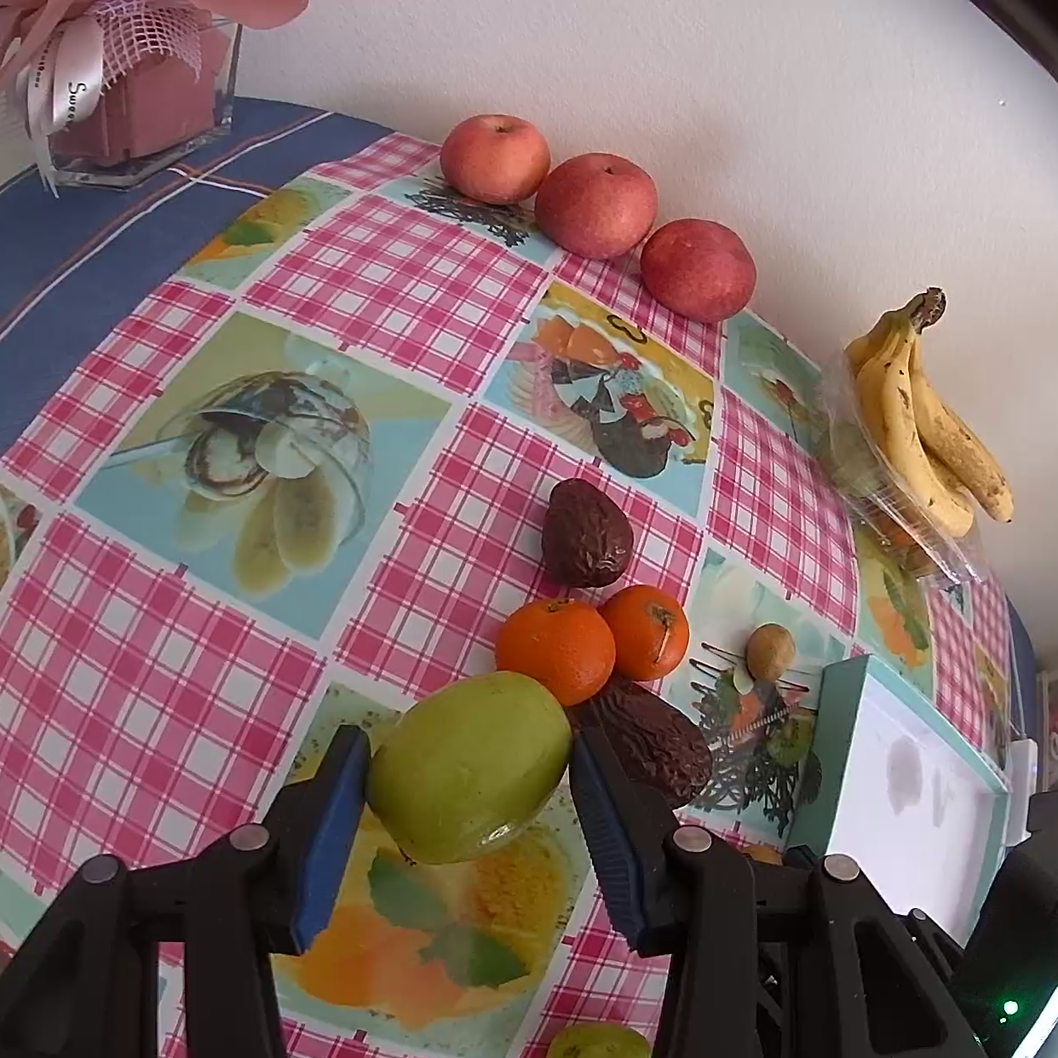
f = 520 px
* **the green fruit near [476, 759] width, estimated:** 4.6 centimeters.
* **camera range to the green fruit near [476, 759]:** 10.2 centimeters.
